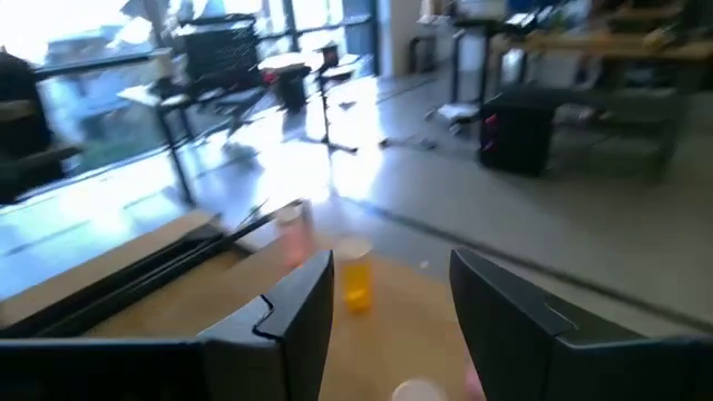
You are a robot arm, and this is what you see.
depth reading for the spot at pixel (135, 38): 3.04 metres
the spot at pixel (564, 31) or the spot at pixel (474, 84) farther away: The spot at pixel (474, 84)
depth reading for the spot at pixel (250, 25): 2.09 metres
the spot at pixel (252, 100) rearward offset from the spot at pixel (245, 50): 1.48 metres
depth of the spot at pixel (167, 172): 3.01 metres
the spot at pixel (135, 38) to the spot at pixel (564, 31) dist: 3.48 metres
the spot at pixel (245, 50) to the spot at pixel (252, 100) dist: 1.54 metres
